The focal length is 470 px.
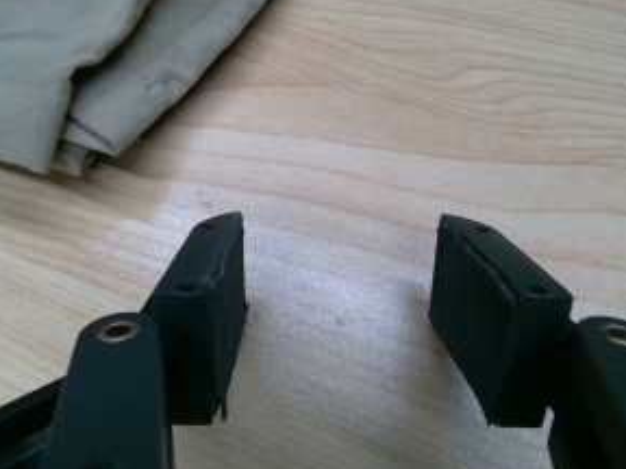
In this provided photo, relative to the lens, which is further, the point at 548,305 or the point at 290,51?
the point at 290,51

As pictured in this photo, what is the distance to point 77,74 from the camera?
0.116 m

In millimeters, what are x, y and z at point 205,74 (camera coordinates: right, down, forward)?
(-34, -51, 149)

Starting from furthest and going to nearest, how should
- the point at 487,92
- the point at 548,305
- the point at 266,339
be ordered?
the point at 487,92, the point at 266,339, the point at 548,305

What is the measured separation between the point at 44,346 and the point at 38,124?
0.167 feet

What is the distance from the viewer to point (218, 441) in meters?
0.096

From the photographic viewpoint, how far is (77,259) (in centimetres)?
11.6

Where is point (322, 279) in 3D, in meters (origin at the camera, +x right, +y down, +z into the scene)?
(0.002, 0.011, 0.114)

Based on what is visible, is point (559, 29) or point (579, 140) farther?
point (559, 29)

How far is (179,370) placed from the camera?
70mm

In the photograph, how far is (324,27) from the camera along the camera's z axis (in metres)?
0.162

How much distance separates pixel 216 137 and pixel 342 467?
0.303 feet

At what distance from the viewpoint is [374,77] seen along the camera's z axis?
0.493 ft

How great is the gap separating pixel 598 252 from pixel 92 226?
0.129 meters

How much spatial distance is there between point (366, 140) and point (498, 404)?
85 millimetres

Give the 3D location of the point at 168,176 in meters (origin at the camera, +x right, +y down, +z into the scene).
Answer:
(-0.040, -0.016, 0.129)

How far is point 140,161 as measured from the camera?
13.2 cm

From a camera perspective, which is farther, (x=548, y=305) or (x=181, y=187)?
(x=181, y=187)

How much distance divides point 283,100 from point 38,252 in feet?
0.263

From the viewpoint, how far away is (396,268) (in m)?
0.116

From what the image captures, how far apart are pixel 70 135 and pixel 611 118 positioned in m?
0.152

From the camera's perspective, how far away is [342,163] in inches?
5.21

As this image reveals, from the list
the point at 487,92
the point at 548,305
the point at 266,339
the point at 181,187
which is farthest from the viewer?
the point at 487,92
